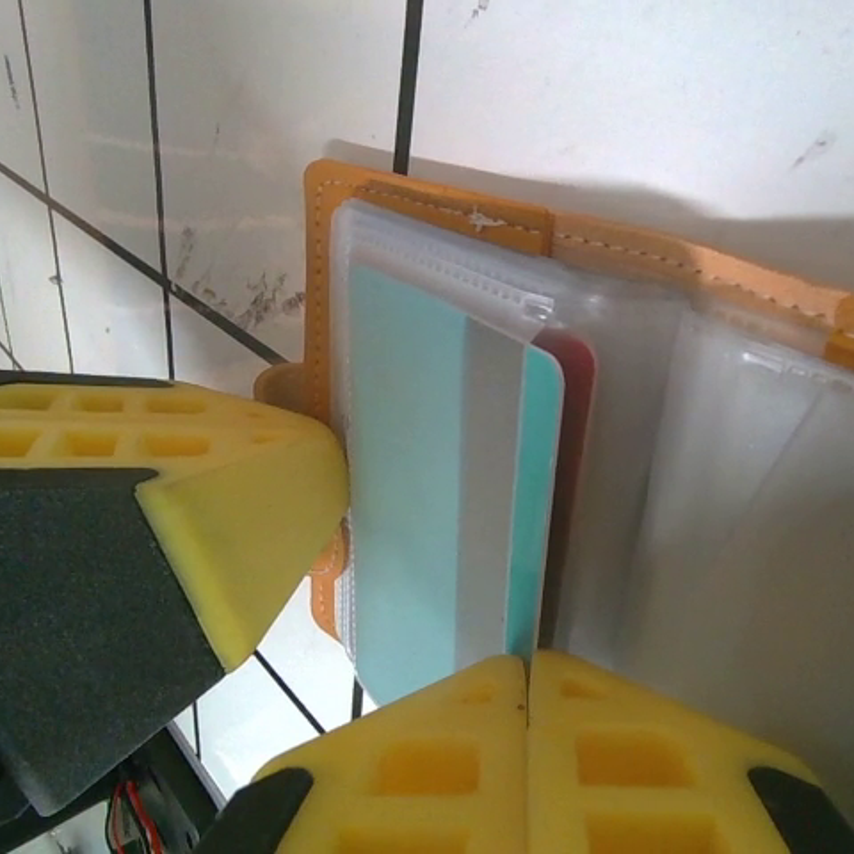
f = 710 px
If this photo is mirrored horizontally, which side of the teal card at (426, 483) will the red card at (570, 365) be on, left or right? left
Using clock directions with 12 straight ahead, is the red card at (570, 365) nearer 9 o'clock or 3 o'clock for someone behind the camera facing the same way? 3 o'clock
